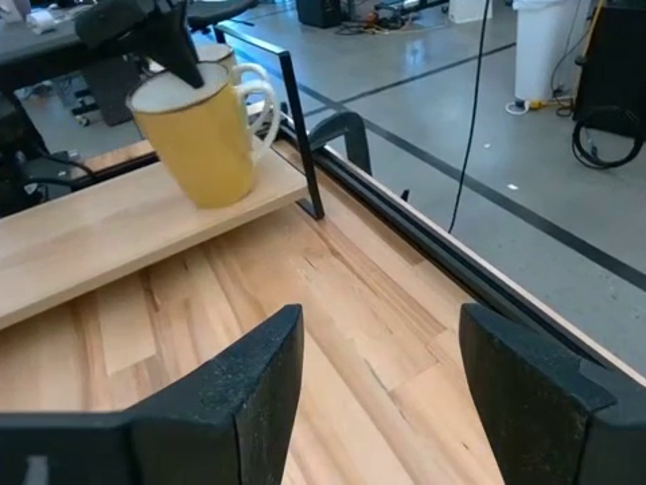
To center the mug @ (197, 132) on the tool axis, the gripper moves 0.144 m to the left and 0.012 m up.
The TCP must translate sideways to align with the white handle @ (255, 86), by 0.096 m to the left.
For the fingertips to be even with the mug @ (197, 132), the arm must advance 0.306 m.
Only counting the approach direction, the white handle @ (255, 86) is forward of the fingertip plane by 0.339 m.
In the tool frame, the up-or-down offset from the tool line to the white handle @ (255, 86) is 0.050 m up.
